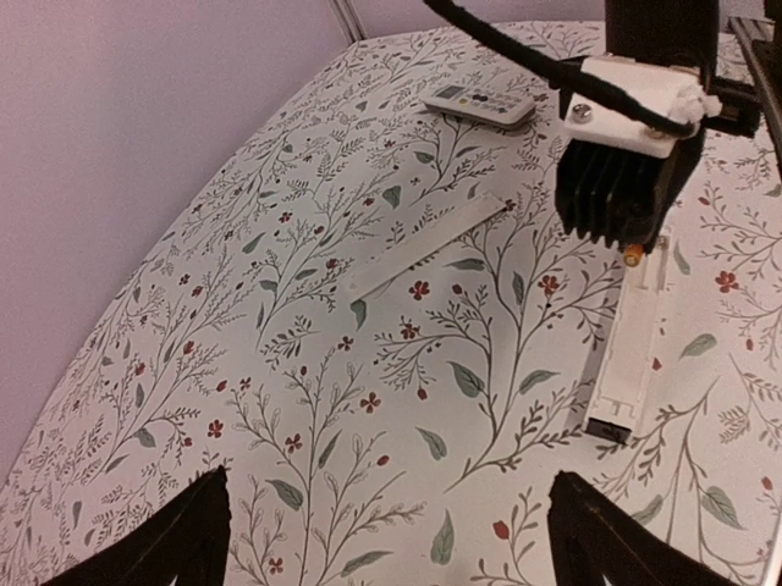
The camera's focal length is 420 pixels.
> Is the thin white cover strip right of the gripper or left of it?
right
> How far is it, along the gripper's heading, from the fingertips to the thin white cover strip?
25.1 cm
